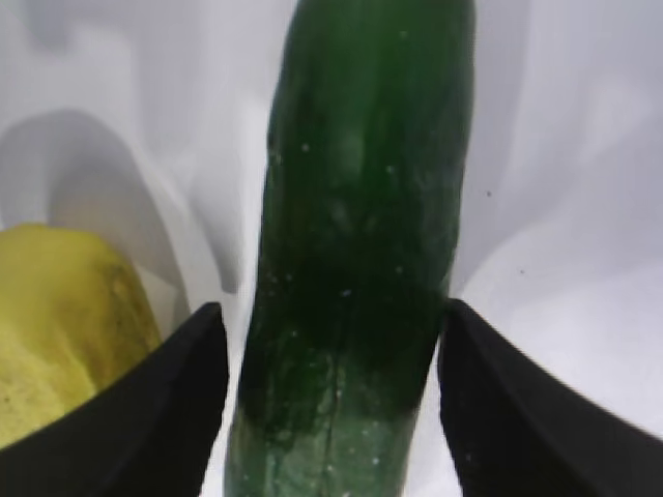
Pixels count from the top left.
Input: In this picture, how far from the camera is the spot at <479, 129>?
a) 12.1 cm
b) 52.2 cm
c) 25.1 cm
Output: a) 12.1 cm
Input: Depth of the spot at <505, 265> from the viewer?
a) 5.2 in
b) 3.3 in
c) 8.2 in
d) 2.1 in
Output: a) 5.2 in
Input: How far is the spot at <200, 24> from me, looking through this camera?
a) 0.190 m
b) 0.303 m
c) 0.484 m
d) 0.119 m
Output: d) 0.119 m
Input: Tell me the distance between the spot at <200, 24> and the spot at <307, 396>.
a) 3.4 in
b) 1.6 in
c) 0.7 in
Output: a) 3.4 in
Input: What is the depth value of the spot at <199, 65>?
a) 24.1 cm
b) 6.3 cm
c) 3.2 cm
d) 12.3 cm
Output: d) 12.3 cm
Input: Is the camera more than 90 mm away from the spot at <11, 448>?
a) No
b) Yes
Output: a) No
